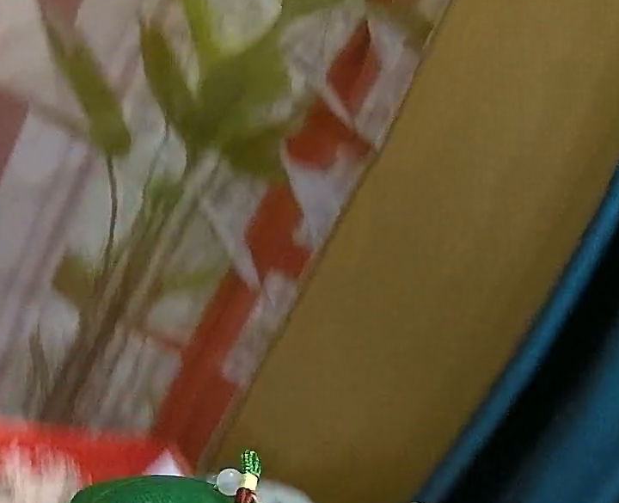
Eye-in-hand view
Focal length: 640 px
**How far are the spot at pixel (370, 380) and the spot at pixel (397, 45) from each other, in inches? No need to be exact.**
16

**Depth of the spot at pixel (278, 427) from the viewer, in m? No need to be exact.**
0.77

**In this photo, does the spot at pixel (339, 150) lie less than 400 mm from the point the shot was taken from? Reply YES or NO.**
NO

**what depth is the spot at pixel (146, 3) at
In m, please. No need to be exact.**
0.57

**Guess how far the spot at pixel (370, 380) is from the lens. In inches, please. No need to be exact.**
32

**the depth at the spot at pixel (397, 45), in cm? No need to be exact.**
72

